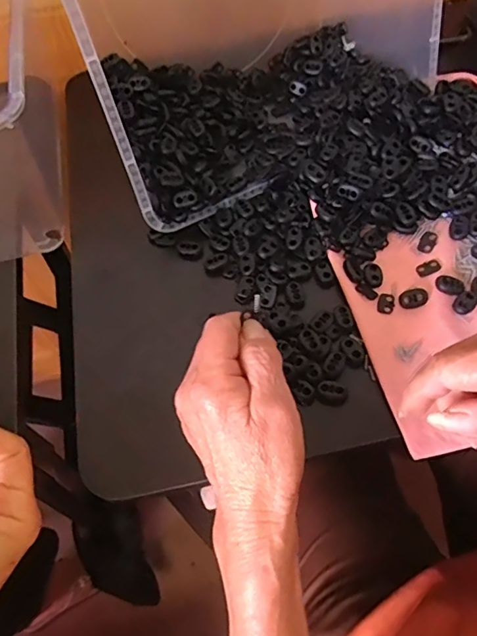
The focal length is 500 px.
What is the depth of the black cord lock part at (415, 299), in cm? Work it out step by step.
Opposite edges: (398, 298), (428, 298)
Real span: about 2.3 cm
Span in pixels = 428 - 398 = 30 px
Distance = focal length * real span / span in pixels = 500 * 2.3 / 30 = 38.3 cm
